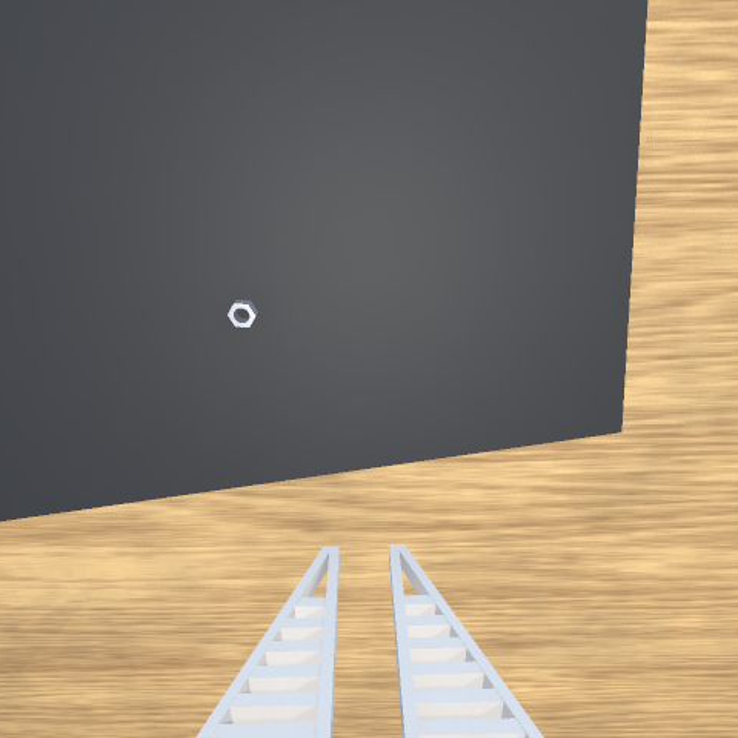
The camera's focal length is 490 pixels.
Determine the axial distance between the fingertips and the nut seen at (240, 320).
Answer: Around 3.6 inches to go.
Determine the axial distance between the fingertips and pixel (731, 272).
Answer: Around 3.6 inches to go.
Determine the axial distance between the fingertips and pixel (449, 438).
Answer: Around 3.7 inches to go.
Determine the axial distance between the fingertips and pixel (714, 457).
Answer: Around 3.7 inches to go.
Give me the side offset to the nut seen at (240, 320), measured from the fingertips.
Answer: 1.9 inches to the left to line up with the nut seen at (240, 320).
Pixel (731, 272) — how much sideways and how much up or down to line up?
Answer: Shift it 5.7 inches to the right and 2.0 inches up.
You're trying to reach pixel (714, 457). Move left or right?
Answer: From what I can see, right.
